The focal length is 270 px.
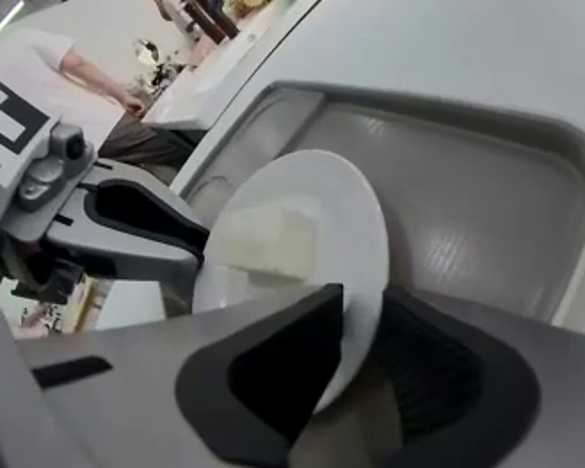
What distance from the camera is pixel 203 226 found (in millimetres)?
217

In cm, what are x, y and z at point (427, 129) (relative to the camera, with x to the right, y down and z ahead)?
(7.9, -5.9, 13.4)

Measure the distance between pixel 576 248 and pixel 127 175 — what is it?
28.7 centimetres

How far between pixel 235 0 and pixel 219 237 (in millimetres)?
882

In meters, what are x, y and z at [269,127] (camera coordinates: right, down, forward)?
(-0.026, -0.103, 0.253)

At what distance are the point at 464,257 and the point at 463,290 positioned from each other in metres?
0.01

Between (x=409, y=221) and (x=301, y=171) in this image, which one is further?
(x=301, y=171)

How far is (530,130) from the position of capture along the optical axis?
83 mm

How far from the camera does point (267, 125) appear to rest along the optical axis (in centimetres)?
25.8

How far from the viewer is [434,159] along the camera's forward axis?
0.13 meters

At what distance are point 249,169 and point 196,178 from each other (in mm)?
100

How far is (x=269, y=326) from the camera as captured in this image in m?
0.08

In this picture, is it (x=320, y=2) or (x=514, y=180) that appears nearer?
(x=514, y=180)

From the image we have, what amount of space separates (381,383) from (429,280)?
0.05 meters

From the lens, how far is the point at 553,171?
0.260 ft

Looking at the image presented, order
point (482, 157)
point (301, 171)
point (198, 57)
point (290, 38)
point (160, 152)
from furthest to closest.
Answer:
1. point (160, 152)
2. point (198, 57)
3. point (290, 38)
4. point (301, 171)
5. point (482, 157)

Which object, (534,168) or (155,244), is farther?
(155,244)

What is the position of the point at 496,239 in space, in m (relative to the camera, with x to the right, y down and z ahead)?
(0.085, 0.007, 0.094)

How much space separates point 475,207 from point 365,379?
9.7 centimetres

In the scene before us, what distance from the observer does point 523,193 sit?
0.09 meters

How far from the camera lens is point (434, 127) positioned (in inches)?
5.16

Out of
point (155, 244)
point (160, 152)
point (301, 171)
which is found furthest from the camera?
point (160, 152)

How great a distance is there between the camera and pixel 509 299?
0.09 m
